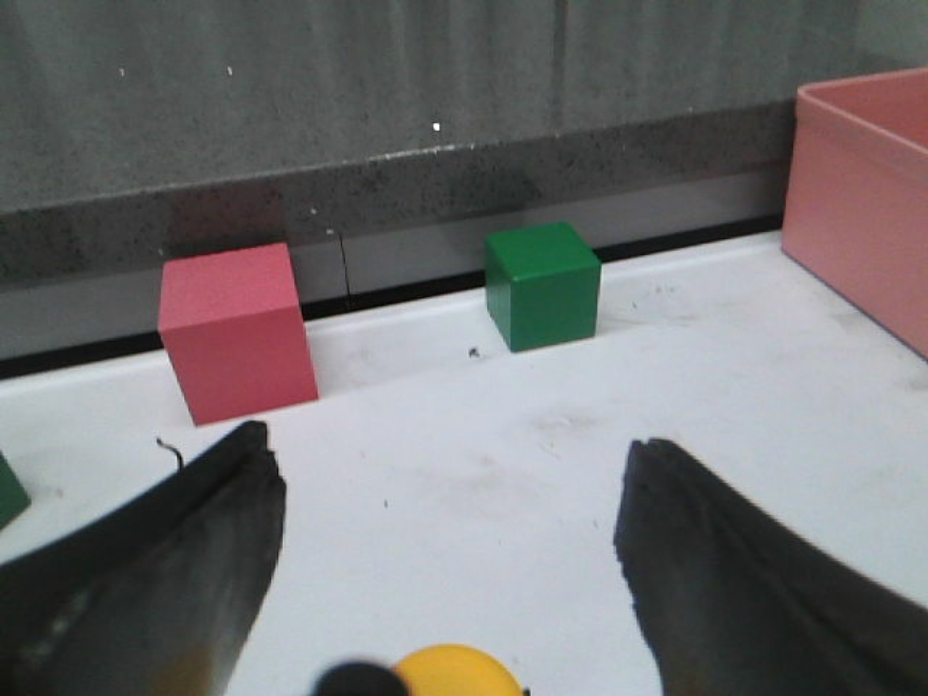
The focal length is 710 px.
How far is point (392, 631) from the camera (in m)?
0.251
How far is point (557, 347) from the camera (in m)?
0.380
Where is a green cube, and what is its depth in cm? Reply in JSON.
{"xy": [543, 268], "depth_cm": 35.7}
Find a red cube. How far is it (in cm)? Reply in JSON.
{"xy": [229, 319], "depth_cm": 31.1}
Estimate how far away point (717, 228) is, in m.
0.458
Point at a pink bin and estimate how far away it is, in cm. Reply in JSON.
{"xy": [856, 224], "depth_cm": 37.7}
